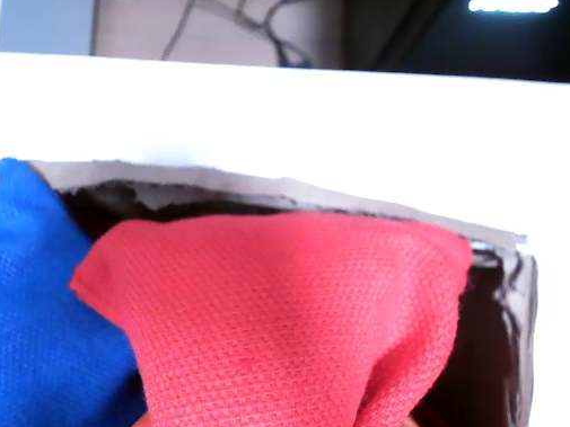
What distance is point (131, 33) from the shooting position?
20.51 inches

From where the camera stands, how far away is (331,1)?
0.496m

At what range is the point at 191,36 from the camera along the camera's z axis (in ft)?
1.699

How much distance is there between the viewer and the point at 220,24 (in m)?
0.515

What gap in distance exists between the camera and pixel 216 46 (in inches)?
20.43

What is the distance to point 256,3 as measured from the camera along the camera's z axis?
0.506 m
